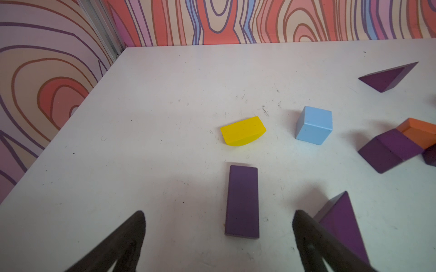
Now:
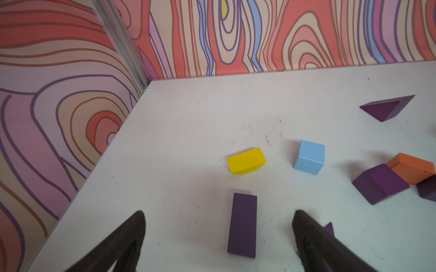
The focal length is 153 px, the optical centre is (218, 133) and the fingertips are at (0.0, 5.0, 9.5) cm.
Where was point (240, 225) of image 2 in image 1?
[239, 201]
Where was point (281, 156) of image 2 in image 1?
[281, 126]
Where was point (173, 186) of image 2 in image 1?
[154, 162]
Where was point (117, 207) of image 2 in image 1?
[79, 190]
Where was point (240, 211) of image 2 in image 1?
[238, 186]
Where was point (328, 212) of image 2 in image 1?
[336, 183]
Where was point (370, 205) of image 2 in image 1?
[378, 174]
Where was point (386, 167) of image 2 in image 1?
[398, 132]
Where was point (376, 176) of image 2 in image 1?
[388, 141]
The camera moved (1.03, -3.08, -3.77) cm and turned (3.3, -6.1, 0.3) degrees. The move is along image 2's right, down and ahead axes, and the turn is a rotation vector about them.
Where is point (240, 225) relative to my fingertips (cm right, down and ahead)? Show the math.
Match in image 1: (239, 201)
Lens distortion: small
Corrected for the turn = (239, 201) rotated by (-3.3, 6.1, -0.3) degrees = (257, 213)
Shift in x = 257 - 240 = 17 px
Pixels from centre = 257 - 218 = 39 px
Depth = (focal length * move right - pixels from centre * move ahead) / shift = (153 * 1.03 - 39 * (-3.77)) / 17 = (157.59 - (-147.03)) / 17 = 304.62 / 17 = 17.9 cm
Right of the camera: about 2.6 cm
Down from the camera: about 10.1 cm
Offset = (right, down, depth) - fingertips = (2.6, 10.1, 17.9) - (0.0, 5.0, 9.5) = (2.6, 5.1, 8.4) cm
If I closed now, would that point be between the fingertips? no
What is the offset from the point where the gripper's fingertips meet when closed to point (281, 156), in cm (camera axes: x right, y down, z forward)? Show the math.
Match in image 1: (281, 126)
Lens distortion: small, but non-square pixels can throw off triangulation
Estimated depth: about 23.8 cm
Right of the camera: about 9.8 cm
Down from the camera: about 3.3 cm
Offset = (right, down, depth) - fingertips = (9.8, 3.3, 23.8) - (0.0, 5.0, 9.5) = (9.8, -1.7, 14.3) cm
If I closed now, would that point be between the fingertips? no
